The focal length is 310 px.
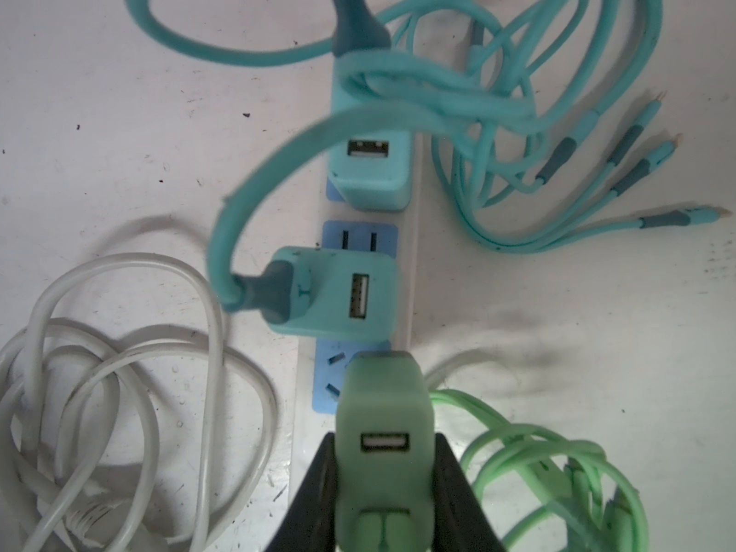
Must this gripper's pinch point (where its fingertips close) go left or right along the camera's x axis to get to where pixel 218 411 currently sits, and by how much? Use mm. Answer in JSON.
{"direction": "left", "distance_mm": 87}

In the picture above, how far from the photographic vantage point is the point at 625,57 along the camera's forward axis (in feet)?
0.49

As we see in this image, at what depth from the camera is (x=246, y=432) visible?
0.579 feet

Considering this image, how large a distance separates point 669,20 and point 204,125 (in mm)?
250

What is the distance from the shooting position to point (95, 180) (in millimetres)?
185

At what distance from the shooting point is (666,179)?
0.15 meters

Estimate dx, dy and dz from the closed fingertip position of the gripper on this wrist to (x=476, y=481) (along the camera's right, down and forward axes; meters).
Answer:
(0.041, 0.032, 0.034)

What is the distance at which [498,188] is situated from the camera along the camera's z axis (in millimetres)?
159

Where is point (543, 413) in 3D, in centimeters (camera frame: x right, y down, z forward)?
(9.2, 6.8, 15.9)

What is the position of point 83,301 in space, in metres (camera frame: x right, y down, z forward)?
(-0.163, 0.013, 0.188)

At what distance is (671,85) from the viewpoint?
0.15 metres

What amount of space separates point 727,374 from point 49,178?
1.252ft

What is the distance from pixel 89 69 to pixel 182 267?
0.404ft

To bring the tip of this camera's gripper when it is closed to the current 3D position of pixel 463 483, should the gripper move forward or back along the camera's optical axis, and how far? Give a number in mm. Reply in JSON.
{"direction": "back", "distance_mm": 23}

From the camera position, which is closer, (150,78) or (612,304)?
(612,304)

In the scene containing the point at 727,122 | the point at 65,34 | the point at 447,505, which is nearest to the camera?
the point at 447,505

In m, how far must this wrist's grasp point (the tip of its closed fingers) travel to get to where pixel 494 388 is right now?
0.09

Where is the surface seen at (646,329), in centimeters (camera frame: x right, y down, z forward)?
(14.4, 2.6, 15.2)

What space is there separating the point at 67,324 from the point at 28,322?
0.079 ft

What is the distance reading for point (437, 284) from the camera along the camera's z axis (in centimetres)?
16.4

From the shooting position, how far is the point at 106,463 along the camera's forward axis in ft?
0.61

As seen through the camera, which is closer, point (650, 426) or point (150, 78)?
point (650, 426)

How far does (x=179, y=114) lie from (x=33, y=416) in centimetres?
18.2

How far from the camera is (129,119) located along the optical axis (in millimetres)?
182

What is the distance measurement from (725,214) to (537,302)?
0.10 m

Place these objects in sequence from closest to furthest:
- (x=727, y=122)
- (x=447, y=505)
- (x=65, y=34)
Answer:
(x=447, y=505)
(x=727, y=122)
(x=65, y=34)
